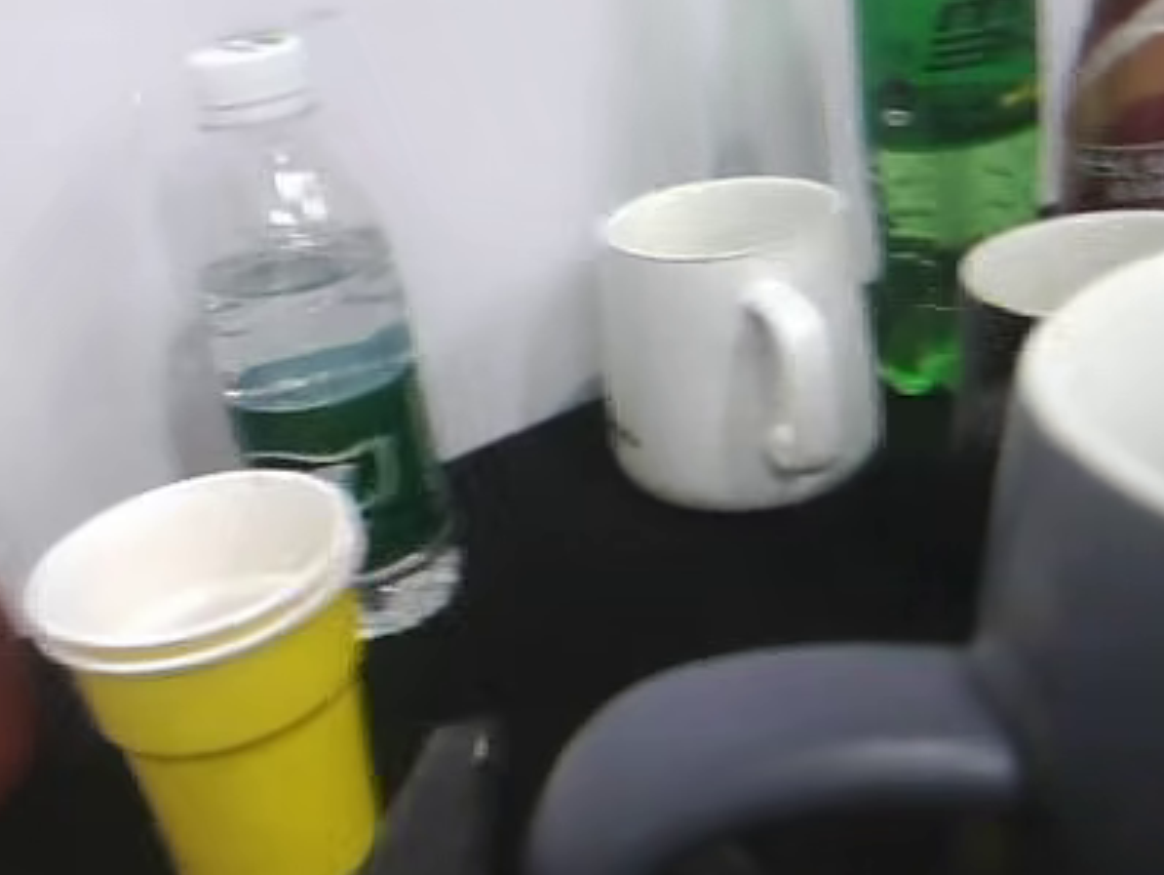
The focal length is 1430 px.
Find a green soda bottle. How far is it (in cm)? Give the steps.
Position in the image: (946, 86)
Edges: (862, 120), (1038, 115)
Span in pixels = sqrt((1038 - 862)^2 + (120 - 115)^2) = 176 px
Physical span: about 5.5 cm
Depth = focal length * physical span / span in pixels = 1430 * 5.5 / 176 = 44.7 cm
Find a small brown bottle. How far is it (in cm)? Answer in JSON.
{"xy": [1136, 39], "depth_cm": 51.7}
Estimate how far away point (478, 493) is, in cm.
49.1
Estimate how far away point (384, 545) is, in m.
0.408
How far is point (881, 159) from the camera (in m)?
0.484
